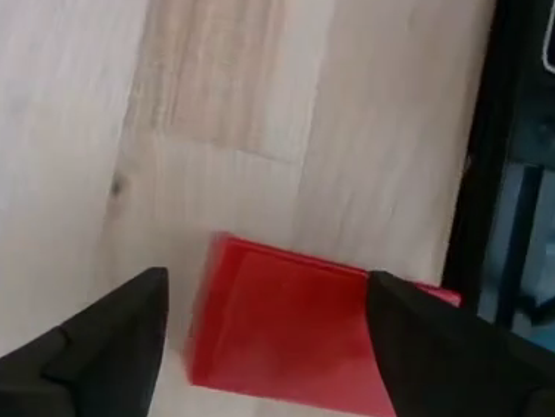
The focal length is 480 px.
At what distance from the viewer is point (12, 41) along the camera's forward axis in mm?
102

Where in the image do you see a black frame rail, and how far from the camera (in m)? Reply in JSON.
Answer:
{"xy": [489, 158], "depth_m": 0.141}

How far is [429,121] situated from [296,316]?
6.9 cm

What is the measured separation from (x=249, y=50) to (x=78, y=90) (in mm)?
43

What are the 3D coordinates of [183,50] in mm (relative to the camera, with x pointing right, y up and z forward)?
(-23, 39, 115)

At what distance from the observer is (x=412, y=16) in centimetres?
13.5

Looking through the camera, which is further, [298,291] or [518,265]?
[518,265]

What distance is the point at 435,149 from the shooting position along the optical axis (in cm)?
14.0

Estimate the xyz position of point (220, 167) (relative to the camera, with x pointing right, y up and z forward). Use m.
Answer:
(-0.015, 0.010, 0.119)

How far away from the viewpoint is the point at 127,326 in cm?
7.4

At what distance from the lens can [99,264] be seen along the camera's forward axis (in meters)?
0.111

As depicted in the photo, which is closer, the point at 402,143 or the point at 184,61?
the point at 184,61

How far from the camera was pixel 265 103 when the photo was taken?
12.3cm

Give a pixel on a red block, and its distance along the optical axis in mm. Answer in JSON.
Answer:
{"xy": [312, 333], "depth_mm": 109}

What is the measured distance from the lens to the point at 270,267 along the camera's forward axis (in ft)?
0.345

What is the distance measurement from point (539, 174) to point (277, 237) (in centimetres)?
7.5

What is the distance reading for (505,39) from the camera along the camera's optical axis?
0.141 meters

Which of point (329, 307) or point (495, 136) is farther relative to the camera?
point (495, 136)

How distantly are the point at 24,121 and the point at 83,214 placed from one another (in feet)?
0.083
